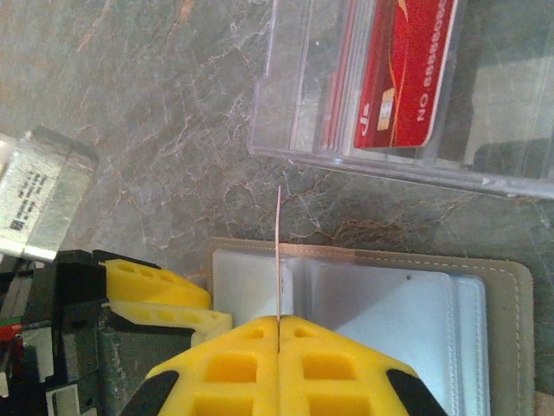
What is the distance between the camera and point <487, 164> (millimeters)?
approx. 111 millimeters
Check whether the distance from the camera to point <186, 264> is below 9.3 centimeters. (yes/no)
no
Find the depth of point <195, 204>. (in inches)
approx. 8.5 inches
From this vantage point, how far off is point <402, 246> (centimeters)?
approx. 13.1 centimeters
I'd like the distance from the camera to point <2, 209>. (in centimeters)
approx. 10.9 centimeters
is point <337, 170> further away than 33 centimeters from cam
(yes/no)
no
